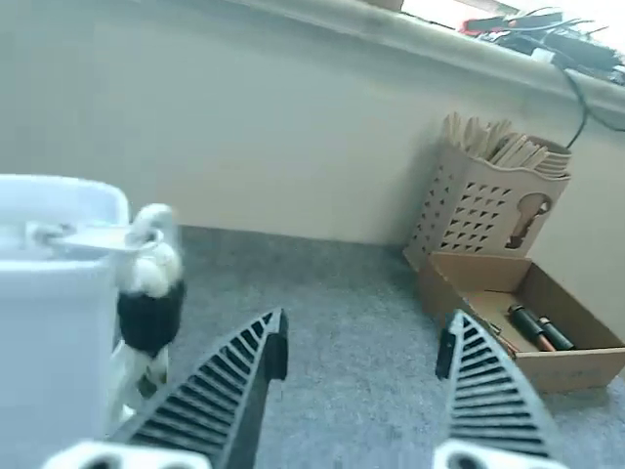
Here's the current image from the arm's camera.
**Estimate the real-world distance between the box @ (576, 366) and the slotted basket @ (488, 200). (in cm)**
19

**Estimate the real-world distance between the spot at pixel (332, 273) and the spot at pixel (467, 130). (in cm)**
24

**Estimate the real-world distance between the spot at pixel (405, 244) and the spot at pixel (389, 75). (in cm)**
22

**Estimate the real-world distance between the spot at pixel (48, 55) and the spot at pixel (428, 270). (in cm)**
41

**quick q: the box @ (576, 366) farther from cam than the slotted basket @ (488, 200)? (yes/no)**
no

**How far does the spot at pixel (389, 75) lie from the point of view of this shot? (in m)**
0.47

